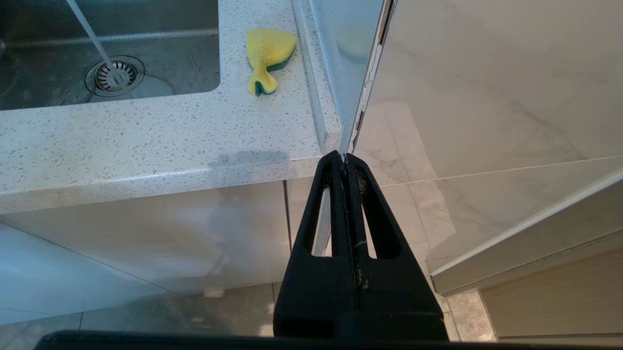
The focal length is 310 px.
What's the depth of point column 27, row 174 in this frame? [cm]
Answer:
29.8 cm, roughly.
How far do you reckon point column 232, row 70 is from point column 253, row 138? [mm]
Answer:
It comes to 100 mm.
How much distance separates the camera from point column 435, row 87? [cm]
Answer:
Depth: 21.7 cm.
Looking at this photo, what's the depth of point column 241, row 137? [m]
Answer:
Its depth is about 0.326 m.
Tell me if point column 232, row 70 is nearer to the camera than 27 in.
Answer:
yes
